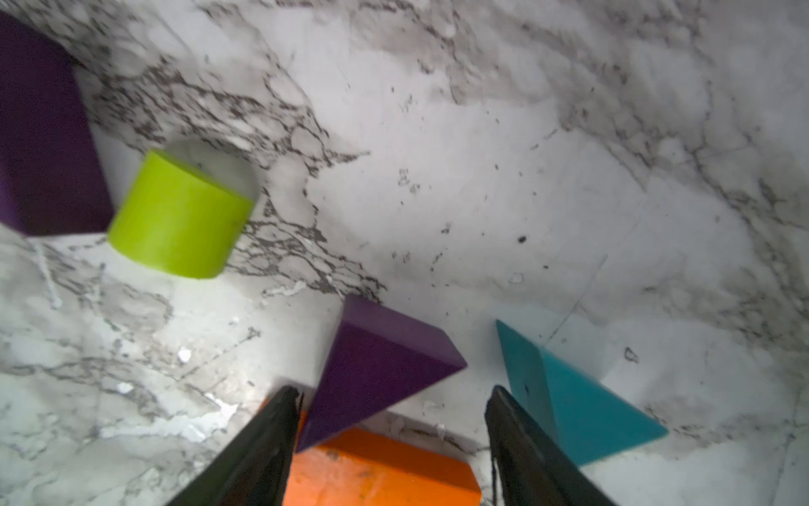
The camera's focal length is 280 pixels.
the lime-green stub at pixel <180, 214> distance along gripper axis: 19 mm
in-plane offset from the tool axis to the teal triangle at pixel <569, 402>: 55 mm right, 6 mm up
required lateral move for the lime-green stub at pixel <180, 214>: left
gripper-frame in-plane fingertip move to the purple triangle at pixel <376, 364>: 7 mm left, 19 mm up
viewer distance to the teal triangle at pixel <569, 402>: 90 mm
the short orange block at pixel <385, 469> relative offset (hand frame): 5 mm left, 27 mm down, 3 mm back
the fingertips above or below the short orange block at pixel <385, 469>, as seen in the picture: above
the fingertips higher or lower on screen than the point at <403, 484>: higher
